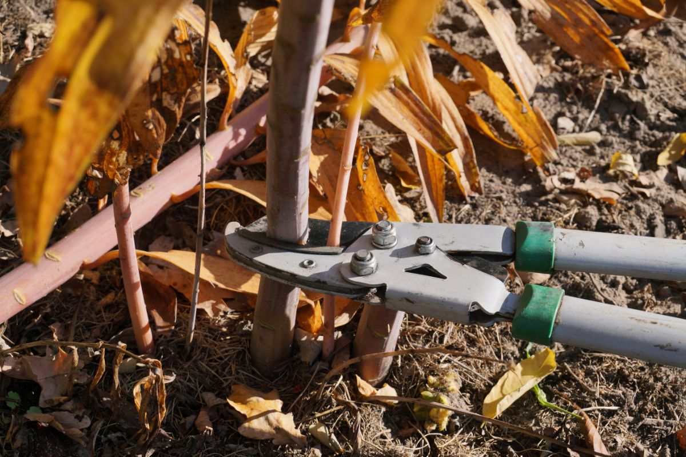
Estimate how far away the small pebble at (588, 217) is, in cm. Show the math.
Opposite edges: (573, 217), (599, 217)
Physical size ≈ 2.0 cm
Size in pixels = 599 − 573 = 26 px
Focal length ≈ 1220 px
Depth = focal length × physical size / size in pixels = 1220 × 2.0 / 26 = 93.8 cm
